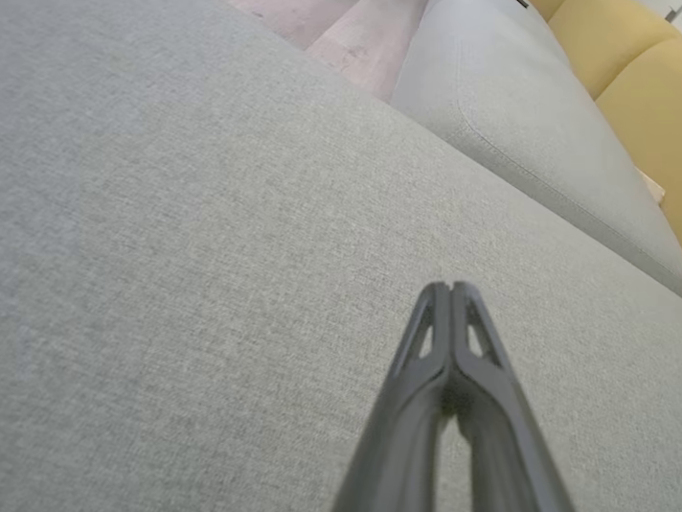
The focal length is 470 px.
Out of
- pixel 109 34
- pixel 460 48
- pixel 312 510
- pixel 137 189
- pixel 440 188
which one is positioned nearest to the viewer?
pixel 312 510

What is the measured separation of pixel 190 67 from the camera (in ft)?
0.97

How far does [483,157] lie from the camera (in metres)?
0.62

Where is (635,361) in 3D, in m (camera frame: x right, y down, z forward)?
(0.210, 0.078, 0.302)

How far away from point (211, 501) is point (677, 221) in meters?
1.05

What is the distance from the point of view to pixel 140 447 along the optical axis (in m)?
0.15

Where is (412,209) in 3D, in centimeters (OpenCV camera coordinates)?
(4.5, -3.0, 29.8)

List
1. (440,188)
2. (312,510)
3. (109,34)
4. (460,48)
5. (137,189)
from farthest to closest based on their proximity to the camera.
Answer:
1. (460,48)
2. (440,188)
3. (109,34)
4. (137,189)
5. (312,510)

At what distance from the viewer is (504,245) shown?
322mm

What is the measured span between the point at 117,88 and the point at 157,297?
12.4 centimetres

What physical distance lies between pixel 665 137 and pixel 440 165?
3.348 ft

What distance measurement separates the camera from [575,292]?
0.33 m

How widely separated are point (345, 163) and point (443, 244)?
0.08 m

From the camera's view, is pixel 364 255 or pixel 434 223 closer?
pixel 364 255

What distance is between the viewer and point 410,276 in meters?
0.25

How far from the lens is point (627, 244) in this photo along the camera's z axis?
65.8 centimetres

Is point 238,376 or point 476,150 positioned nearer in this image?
point 238,376

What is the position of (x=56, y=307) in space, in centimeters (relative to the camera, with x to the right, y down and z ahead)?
(-8.8, 1.6, 16.9)

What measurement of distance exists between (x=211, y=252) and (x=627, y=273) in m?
0.41

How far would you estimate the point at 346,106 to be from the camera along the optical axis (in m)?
0.36

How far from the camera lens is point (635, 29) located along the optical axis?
4.864ft

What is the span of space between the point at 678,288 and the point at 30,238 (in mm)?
853

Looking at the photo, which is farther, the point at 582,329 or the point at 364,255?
the point at 582,329
